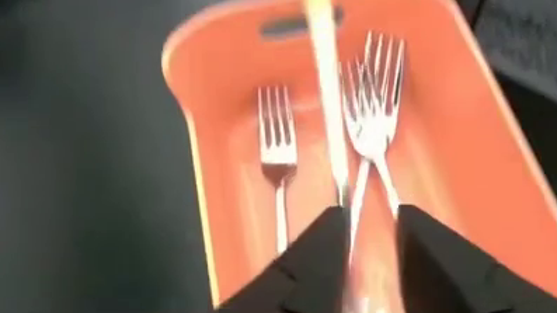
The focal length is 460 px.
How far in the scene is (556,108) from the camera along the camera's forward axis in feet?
1.795

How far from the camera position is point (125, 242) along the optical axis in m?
0.271

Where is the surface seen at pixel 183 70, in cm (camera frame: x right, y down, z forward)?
(-4.5, -4.1, 22.4)

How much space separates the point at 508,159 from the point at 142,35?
260 millimetres

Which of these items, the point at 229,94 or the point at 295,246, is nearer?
the point at 295,246

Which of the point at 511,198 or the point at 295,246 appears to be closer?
the point at 295,246

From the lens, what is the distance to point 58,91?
0.323 m

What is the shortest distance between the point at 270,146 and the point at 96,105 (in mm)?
129

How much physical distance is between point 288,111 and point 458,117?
0.098 m

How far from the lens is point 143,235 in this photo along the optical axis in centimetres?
27.3

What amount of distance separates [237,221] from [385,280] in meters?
0.083

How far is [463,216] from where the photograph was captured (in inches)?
9.41

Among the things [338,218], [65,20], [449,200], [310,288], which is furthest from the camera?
[65,20]

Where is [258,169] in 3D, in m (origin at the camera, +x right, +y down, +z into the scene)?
(-0.011, 0.007, 0.264)

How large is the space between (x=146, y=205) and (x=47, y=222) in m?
0.059

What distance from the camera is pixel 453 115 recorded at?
228mm

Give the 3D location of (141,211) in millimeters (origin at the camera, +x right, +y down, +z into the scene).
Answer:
(-80, 32, 279)

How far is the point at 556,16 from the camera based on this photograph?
0.596 meters

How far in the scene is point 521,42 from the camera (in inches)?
22.91

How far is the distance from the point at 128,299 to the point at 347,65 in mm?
177

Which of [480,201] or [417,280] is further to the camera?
[480,201]

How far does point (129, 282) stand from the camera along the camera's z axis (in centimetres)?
26.0

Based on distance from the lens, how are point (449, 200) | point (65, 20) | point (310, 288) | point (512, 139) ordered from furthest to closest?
1. point (65, 20)
2. point (449, 200)
3. point (512, 139)
4. point (310, 288)
